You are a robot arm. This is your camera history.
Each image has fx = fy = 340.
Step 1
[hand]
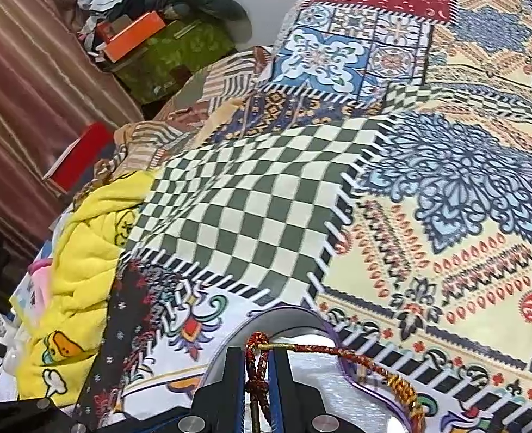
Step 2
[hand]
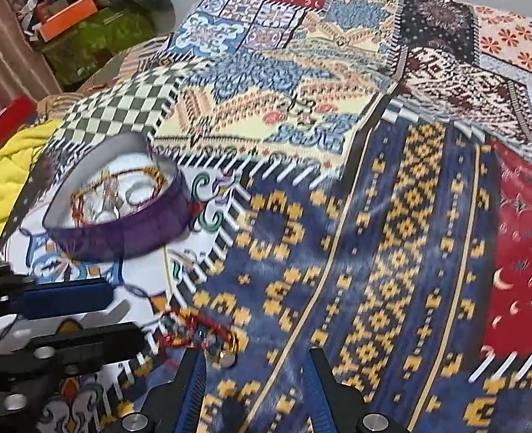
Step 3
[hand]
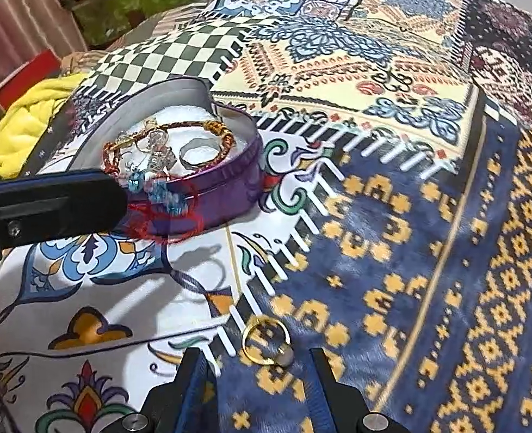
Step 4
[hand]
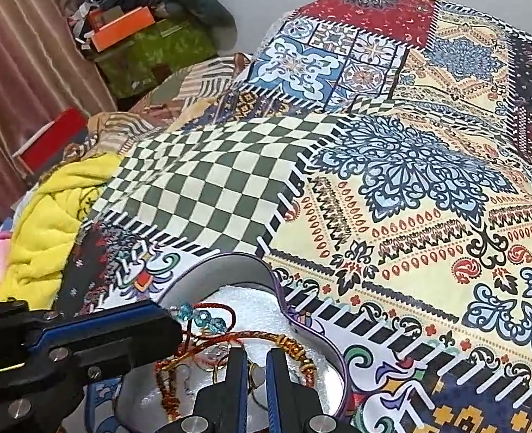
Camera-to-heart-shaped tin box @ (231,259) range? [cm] 16.3 centimeters
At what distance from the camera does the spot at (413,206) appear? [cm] 16.6 centimeters
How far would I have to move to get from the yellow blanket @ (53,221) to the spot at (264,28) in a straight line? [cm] 138.6 centimeters
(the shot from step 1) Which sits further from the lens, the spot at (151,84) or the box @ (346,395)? the spot at (151,84)
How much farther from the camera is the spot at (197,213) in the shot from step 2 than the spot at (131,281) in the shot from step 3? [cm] 7.6 centimeters
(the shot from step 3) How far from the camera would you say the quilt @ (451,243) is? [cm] 13.4 centimeters
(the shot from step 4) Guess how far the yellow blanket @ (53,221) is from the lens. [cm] 41.0 centimeters
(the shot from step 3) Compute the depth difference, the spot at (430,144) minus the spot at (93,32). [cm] -122.0 centimeters
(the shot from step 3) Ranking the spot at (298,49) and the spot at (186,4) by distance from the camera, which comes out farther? the spot at (186,4)
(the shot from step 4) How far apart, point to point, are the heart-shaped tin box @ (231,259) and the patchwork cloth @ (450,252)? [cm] 10.8 centimeters
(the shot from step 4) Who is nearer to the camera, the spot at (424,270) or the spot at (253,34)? the spot at (424,270)
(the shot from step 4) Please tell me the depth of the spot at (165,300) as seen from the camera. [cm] 15.4 centimeters
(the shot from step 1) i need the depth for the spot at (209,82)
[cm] 97.7 centimeters
